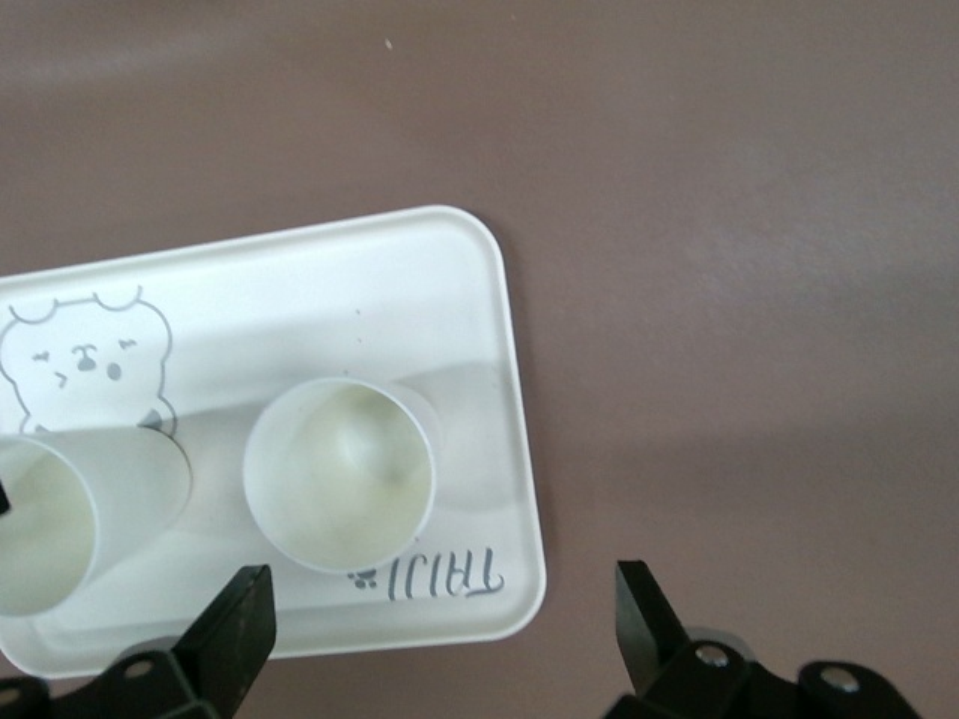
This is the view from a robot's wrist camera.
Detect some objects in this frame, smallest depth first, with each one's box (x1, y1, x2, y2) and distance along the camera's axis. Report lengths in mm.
white plastic cup: [0, 427, 190, 617]; 269 mm
white plastic cup: [244, 377, 438, 574]; 304 mm
white tray: [0, 207, 545, 679]; 311 mm

